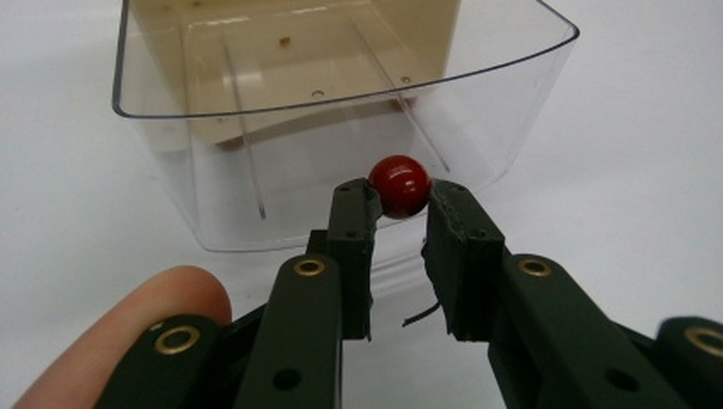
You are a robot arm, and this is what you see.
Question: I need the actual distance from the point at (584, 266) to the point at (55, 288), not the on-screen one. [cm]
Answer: 21.3 cm

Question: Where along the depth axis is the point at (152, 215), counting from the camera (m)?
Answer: 0.164 m

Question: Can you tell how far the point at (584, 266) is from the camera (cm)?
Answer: 15.3 cm

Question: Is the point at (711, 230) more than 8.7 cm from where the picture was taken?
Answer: yes

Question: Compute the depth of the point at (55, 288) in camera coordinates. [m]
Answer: 0.143 m

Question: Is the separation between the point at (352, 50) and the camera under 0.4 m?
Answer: yes

